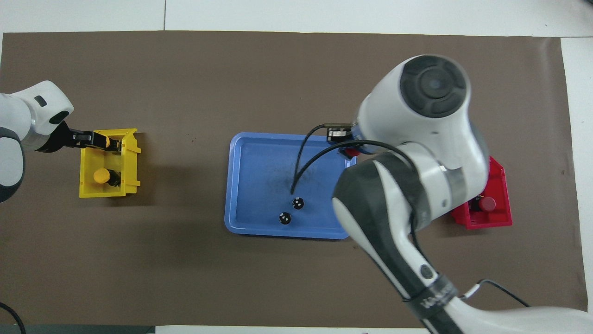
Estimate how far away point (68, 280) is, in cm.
81.6
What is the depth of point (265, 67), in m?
0.889
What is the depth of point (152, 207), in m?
0.841
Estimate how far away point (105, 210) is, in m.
0.845
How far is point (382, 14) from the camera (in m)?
0.912
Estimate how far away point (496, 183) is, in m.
0.798
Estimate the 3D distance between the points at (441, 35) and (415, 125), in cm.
72.6
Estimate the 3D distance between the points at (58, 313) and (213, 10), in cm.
90.8
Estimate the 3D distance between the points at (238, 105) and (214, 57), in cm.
15.3
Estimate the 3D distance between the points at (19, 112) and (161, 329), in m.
0.598
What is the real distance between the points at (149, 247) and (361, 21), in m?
0.851
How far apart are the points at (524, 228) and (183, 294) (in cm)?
91.2
